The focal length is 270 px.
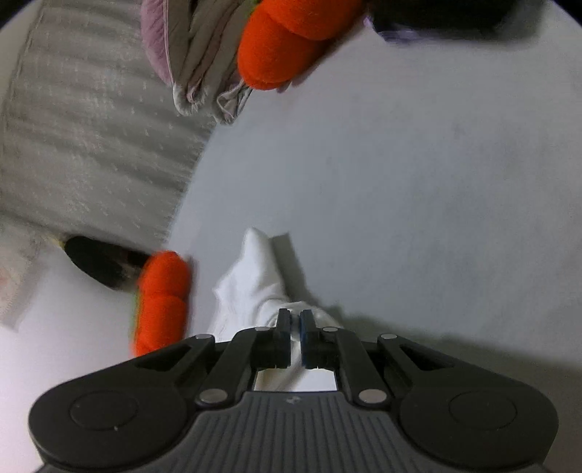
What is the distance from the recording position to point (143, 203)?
2.225 metres

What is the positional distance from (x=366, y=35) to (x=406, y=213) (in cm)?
26.4

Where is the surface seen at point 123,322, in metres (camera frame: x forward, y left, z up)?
(2.141, 1.592, -0.656)

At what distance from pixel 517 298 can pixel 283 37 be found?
0.378 m

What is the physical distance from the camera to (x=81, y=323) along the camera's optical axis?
1.795 metres

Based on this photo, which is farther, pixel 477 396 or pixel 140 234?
pixel 140 234

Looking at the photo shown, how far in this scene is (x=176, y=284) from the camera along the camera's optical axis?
1.819ft

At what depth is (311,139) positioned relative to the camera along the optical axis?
11.43 inches

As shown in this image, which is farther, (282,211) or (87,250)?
(87,250)

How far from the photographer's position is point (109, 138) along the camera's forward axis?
179.4 cm

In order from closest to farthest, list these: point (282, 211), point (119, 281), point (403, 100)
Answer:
point (403, 100) → point (282, 211) → point (119, 281)

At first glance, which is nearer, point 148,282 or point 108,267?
point 148,282

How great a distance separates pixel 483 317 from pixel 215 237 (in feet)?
1.547

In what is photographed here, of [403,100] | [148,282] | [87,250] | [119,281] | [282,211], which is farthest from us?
[119,281]

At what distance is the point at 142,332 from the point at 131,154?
207.0cm

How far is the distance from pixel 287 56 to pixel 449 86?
0.256 meters

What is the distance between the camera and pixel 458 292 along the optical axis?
0.114 metres

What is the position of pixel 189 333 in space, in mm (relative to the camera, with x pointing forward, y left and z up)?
(488, 201, -157)

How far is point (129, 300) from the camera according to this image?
2372mm

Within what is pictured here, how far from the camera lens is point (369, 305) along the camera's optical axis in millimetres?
163

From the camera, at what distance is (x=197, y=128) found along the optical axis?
2006mm

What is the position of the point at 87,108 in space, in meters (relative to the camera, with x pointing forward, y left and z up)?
(1.565, 1.739, 1.220)

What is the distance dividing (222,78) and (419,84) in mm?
723
